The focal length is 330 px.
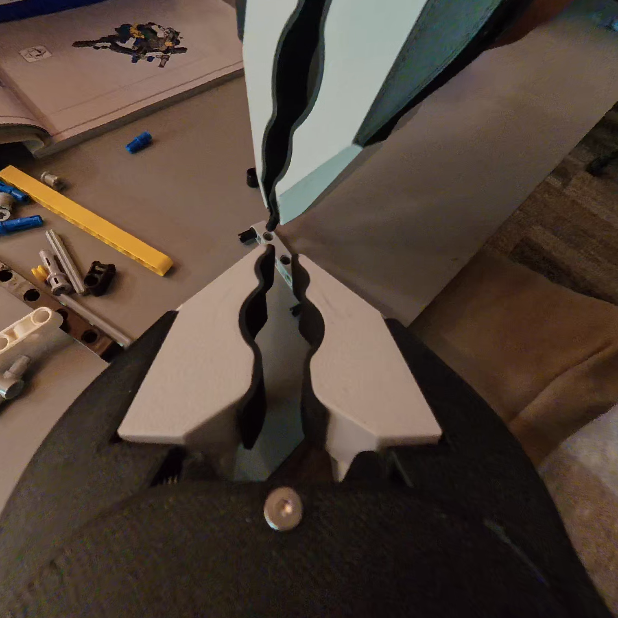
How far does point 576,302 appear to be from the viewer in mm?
234

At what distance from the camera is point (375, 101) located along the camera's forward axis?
85 millimetres

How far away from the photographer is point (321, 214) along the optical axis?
0.184m

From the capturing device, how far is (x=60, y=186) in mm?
161

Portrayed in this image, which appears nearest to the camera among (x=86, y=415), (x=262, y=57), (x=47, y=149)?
(x=86, y=415)

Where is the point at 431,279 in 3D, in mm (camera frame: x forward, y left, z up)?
(179, -65, 17)

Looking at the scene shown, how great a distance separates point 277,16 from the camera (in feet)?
0.302

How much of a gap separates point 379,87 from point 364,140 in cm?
1.4

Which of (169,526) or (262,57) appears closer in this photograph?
(169,526)

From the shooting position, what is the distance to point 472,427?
71 mm

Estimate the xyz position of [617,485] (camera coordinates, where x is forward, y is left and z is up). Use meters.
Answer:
(0.123, -0.104, -0.059)

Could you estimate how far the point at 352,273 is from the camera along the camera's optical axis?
172 millimetres

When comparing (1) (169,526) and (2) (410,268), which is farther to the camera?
(2) (410,268)

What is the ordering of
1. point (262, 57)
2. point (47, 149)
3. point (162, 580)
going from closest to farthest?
point (162, 580)
point (262, 57)
point (47, 149)

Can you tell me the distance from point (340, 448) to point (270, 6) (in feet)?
0.409

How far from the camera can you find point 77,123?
175 mm

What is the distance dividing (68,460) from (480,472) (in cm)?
7.5

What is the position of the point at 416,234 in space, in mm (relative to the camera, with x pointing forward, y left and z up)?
(190, -62, 44)

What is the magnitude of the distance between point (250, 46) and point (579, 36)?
425mm

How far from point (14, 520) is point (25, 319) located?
0.096 m

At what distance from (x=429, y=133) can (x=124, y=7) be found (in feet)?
0.838

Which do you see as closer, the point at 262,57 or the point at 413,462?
the point at 413,462

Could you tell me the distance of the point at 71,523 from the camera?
0.171 feet
